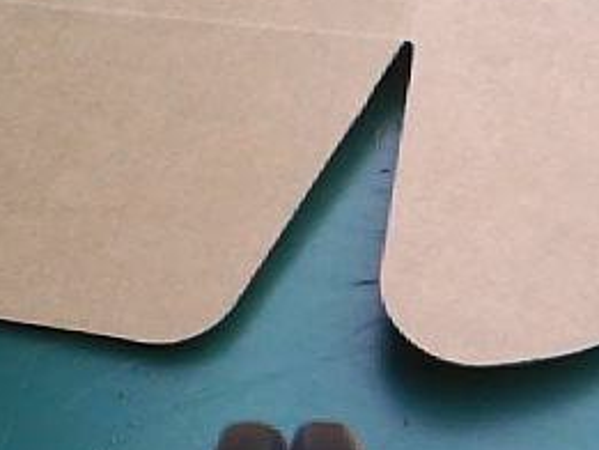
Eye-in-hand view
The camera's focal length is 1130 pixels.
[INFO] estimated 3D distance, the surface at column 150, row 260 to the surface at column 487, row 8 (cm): 12.5
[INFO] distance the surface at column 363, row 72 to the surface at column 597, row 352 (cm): 10.0
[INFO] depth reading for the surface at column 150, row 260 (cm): 28.5
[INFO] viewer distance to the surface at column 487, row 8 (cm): 33.0
